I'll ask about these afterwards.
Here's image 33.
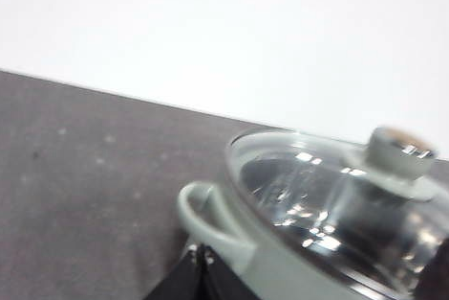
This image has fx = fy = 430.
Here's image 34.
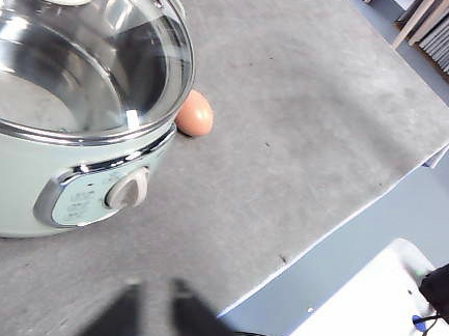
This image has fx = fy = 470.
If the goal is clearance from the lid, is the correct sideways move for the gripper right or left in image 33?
Left.

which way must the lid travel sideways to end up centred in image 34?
Right.

